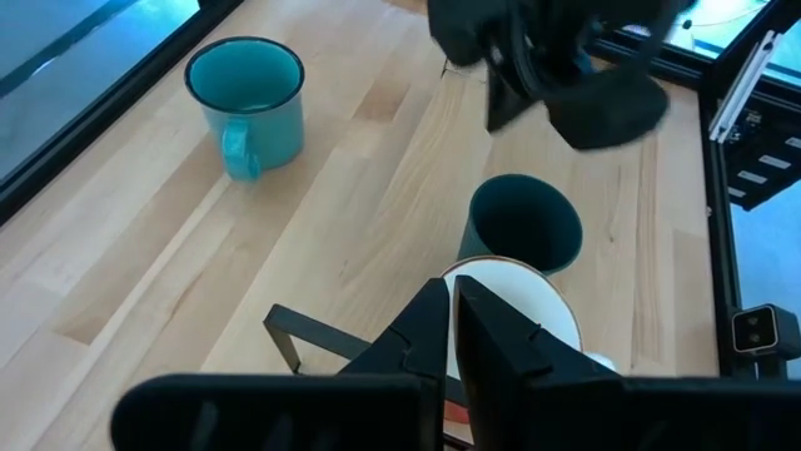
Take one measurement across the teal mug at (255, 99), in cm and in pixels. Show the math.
Actual size ≈ 14.0 cm
Opposite edges: (227, 39), (286, 163)
Size in the image = √((286 − 227)² + (163 − 39)²) = 137 px
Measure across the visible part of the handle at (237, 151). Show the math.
Actual size ≈ 5.8 cm
Opposite edges: (229, 121), (246, 180)
Size in the image = √((246 − 229)² + (180 − 121)²) = 61 px
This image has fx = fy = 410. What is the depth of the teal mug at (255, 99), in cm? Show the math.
Depth = focal length × actual size / size in the image = 410 × 14.0 / 137 = 41.9 cm
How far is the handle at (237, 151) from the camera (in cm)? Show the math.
Depth = focal length × actual size / size in the image = 410 × 5.8 / 61 = 39.0 cm
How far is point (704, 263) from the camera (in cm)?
48.5
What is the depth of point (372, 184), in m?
0.471
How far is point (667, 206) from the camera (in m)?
0.523
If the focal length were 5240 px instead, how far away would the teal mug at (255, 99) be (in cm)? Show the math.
Depth = focal length × actual size / size in the image = 5240 × 14.0 / 137 = 535.5 cm
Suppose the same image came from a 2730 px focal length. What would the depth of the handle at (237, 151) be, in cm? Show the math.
Depth = focal length × actual size / size in the image = 2730 × 5.8 / 61 = 259.6 cm
